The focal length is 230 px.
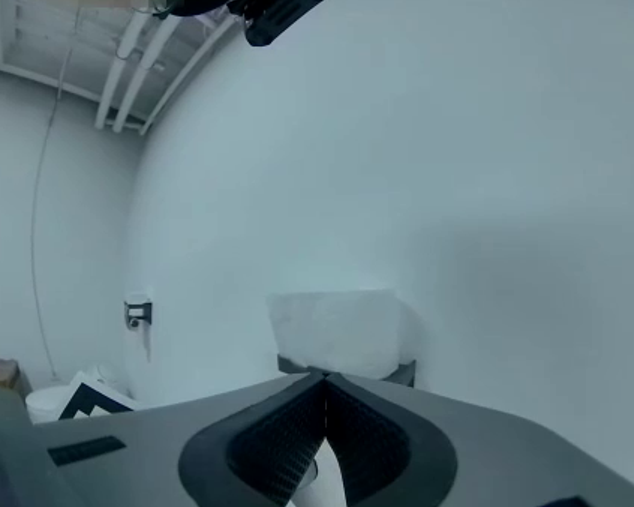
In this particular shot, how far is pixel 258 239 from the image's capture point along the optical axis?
0.472 metres

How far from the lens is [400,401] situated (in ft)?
0.227

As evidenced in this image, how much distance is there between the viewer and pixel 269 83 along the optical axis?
56.4cm

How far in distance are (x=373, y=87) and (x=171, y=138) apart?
122.9cm

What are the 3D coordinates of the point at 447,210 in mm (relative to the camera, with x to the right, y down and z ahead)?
(166, -56, 260)

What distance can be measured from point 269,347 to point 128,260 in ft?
5.095

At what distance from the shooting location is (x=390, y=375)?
23.6 cm

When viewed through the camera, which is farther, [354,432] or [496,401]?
[496,401]

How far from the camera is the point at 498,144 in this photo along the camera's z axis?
22.4 centimetres

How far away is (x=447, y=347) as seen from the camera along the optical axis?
0.238 m

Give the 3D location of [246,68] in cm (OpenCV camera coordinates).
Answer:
(-26.9, -68.1, 69.0)

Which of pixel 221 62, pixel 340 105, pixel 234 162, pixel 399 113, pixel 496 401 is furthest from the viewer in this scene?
pixel 221 62

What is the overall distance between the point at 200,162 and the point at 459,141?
802 millimetres

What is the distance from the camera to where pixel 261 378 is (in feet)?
1.386

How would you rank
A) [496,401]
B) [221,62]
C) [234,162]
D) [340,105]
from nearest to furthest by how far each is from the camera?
1. [496,401]
2. [340,105]
3. [234,162]
4. [221,62]

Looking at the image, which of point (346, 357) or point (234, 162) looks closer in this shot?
point (346, 357)

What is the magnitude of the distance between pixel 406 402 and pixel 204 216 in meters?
0.706

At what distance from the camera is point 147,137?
1675 mm

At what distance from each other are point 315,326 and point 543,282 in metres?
0.266

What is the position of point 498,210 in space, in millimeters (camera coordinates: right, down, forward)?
(215, -53, 221)

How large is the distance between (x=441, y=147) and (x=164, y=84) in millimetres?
2068

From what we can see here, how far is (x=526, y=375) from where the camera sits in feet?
0.574

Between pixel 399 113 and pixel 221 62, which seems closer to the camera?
pixel 399 113
